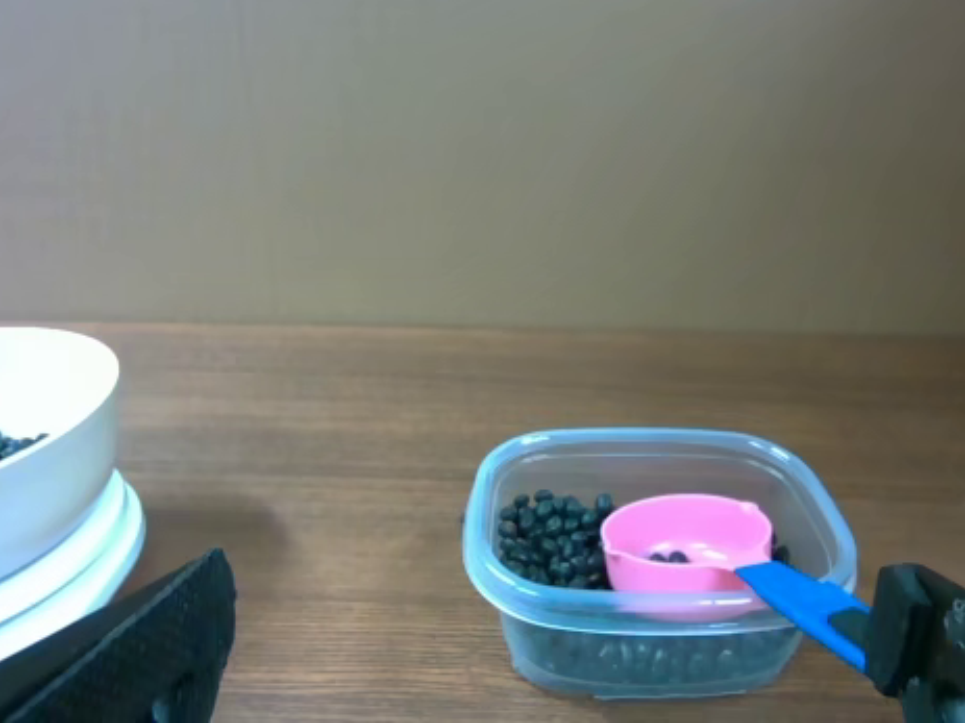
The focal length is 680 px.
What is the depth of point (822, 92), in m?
0.559
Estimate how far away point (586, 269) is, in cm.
61.9
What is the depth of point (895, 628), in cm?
9.3
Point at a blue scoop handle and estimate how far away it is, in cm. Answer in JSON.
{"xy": [811, 601], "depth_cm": 22.9}
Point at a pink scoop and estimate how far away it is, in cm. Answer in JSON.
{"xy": [705, 526], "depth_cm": 32.4}
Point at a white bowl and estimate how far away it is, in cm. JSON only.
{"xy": [19, 380], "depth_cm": 36.1}
